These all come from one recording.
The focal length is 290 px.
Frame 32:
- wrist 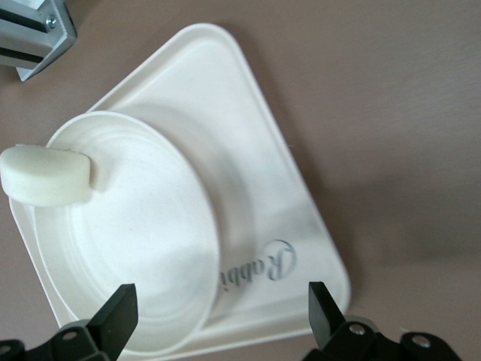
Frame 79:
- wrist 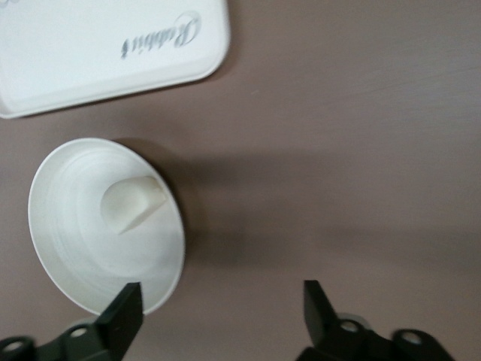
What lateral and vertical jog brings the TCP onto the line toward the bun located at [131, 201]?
Left: 103 mm, up: 23 mm.
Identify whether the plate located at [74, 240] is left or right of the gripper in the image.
Left.
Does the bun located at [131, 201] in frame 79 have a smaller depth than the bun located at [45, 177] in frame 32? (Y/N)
N.
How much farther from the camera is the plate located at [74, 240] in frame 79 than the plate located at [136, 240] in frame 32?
75 mm.
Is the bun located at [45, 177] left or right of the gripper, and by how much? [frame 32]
Left: 146 mm.
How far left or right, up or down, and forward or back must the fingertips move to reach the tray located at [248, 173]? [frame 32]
Right: 15 mm, up: 60 mm, forward: 49 mm.
